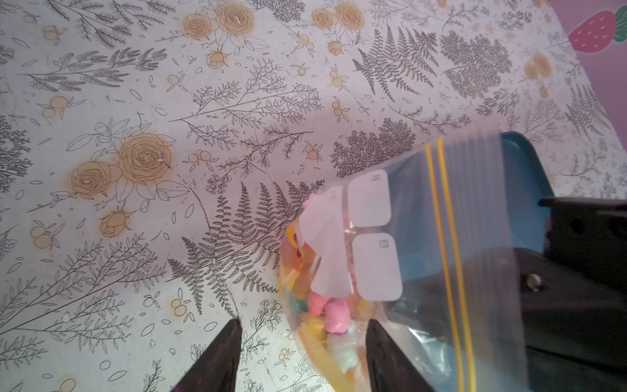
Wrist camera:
Question: How far is the surface at (197, 311) from me, looking through this camera?
A: 4.1 centimetres
B: 8.5 centimetres
C: 2.0 centimetres
D: 17.6 centimetres
Answer: D

Question: From where this photo was taken, how far away is the surface at (64, 294)?
A: 9.2 centimetres
B: 5.4 centimetres
C: 15.8 centimetres
D: 27.0 centimetres
Answer: C

Question: Now determine: the surface at (509, 25) or the surface at (117, 254), which is farther from the camera?
A: the surface at (509, 25)
B: the surface at (117, 254)
Answer: A

